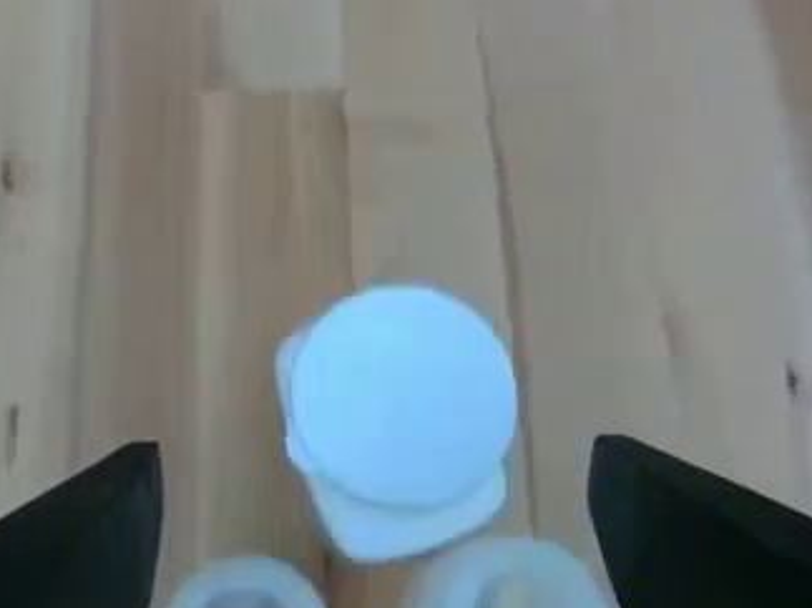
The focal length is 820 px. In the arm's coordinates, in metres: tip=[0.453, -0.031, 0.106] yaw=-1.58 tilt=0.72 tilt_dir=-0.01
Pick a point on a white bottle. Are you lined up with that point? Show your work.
White bottle: pixel (398, 398)
Spot straight below the gripper: (361, 509)
Gap right in the image ≈ 0.006 m
Gap up in the image ≈ 0.018 m
Image right, in the arm's axes = (cos(yaw), sin(yaw)) = (cos(-1.58), sin(-1.58)) = (-0.009, -1.000)
Image up, in the arm's axes = (-sin(yaw), cos(yaw)) = (1.000, -0.009)
Move = gap right × image right + gap up × image up = 0.006 × (-0.009, -1.000) + 0.018 × (1.000, -0.009) = (0.018, -0.006) m
New position = tip + move = (0.453, -0.031) + (0.018, -0.006) = (0.471, -0.037) m
Distance to move = √(0.018² + (-0.006)²) = 0.019 m
Lined up (within 0.02 m)? 0.019 < 0.02, so yes
